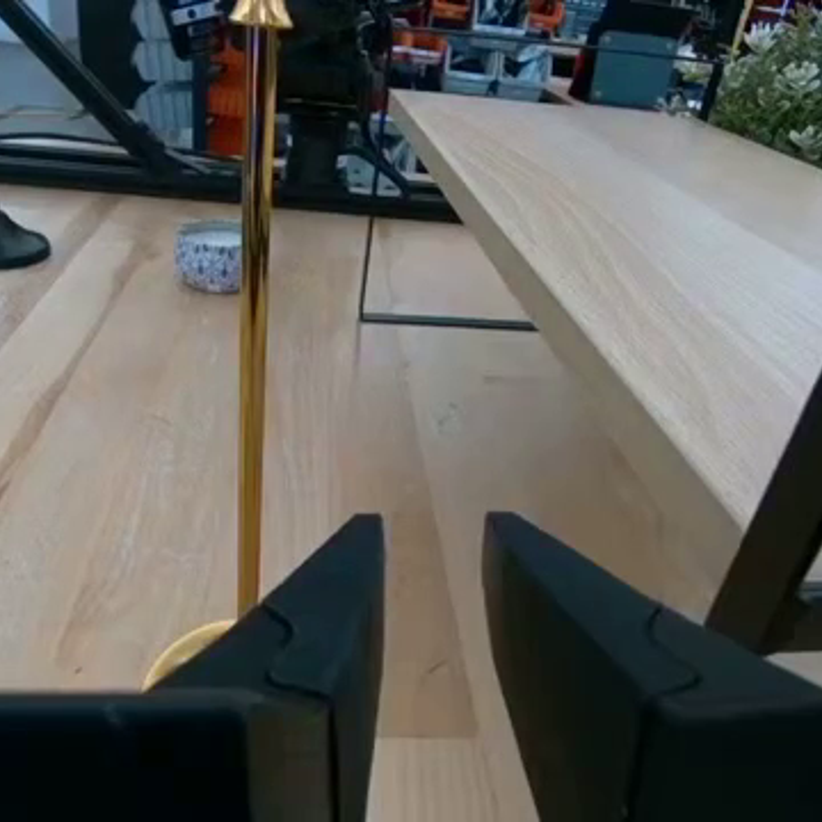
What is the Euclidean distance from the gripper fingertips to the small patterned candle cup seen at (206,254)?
0.423 metres
